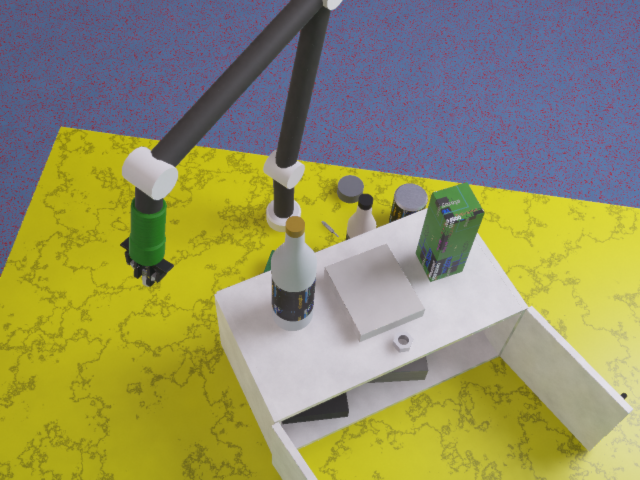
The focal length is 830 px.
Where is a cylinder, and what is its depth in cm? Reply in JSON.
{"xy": [350, 189], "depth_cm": 191.1}
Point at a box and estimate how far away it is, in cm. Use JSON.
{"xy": [373, 292], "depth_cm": 152.0}
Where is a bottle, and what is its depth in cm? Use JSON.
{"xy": [293, 278], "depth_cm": 134.4}
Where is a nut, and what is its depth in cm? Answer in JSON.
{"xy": [402, 336], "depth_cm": 149.8}
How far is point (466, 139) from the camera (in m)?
3.111
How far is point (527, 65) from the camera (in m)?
3.325
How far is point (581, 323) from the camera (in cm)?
178.6
